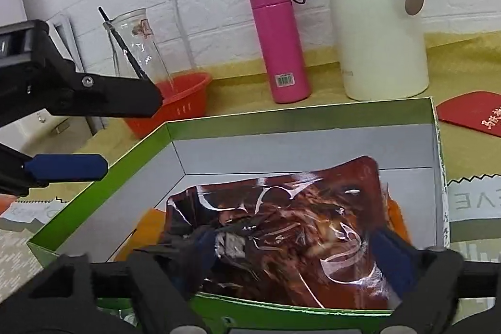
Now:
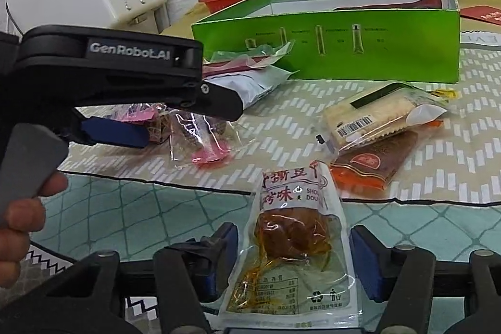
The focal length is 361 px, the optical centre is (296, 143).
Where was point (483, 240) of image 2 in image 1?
out of view
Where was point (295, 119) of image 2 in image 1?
out of view
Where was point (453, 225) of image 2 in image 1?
out of view
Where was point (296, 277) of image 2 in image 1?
out of view
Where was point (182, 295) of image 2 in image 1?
on the gripper
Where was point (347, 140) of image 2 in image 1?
out of view
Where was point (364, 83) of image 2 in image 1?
out of view
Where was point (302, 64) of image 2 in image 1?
out of view
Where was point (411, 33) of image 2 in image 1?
out of view
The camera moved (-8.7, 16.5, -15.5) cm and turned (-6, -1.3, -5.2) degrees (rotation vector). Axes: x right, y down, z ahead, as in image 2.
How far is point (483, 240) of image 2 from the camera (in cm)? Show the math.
In image 1: out of view, so can't triangulate
Depth by eye ≈ 15.3 cm
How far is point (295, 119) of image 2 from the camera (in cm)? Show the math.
In image 1: out of view, so can't triangulate
Depth by eye ≈ 28.9 cm
